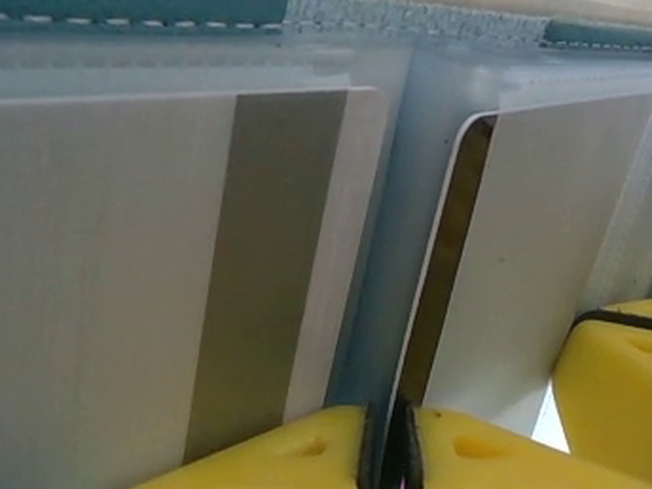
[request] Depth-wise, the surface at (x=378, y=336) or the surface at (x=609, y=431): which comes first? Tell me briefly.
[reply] That's the surface at (x=378, y=336).
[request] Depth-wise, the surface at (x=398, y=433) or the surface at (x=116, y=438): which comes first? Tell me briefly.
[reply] That's the surface at (x=116, y=438).
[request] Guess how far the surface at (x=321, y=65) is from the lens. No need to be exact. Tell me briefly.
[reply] Depth: 7 cm.
